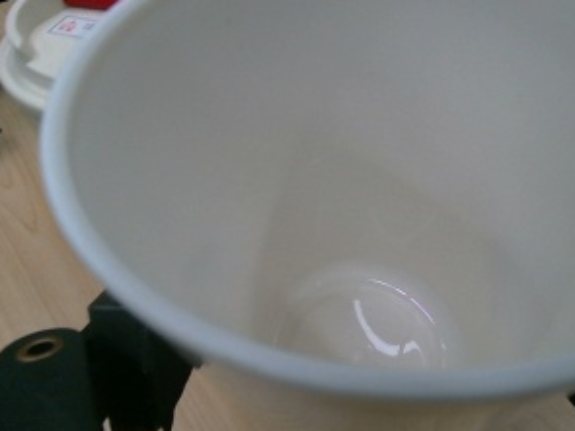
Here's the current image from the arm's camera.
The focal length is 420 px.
- Depth of the spot at pixel <98, 287> from the viewer? Reply in plain English.
- The scene depth at the spot at pixel <98, 287> is 24.7cm.
- What's the length of the vector from the spot at pixel <98, 287> to the spot at pixel <10, 61>? Reply in plain English.
- Taking depth into account, the spot at pixel <98, 287> and the spot at pixel <10, 61> are 22.9cm apart.
- For this photo, is the spot at pixel <78, 326> or the spot at pixel <10, 61> closer to the camera? Reply in plain English.
- In the comparison between the spot at pixel <78, 326> and the spot at pixel <10, 61>, the closer to the camera is the spot at pixel <78, 326>.
- Judging from the image, how far is the spot at pixel <6, 192> from the spot at pixel <78, 324>? Reply in plain English.
- The estimated distance from the spot at pixel <78, 324> to the spot at pixel <6, 192> is 12.4cm.
- The spot at pixel <6, 192> — depth? Reply in plain English.
- The spot at pixel <6, 192> has a depth from the camera of 29.8cm.
- distance from camera to the spot at pixel <78, 324>? Reply in plain English.
- Measured from the camera, the spot at pixel <78, 324> is 23.5cm away.
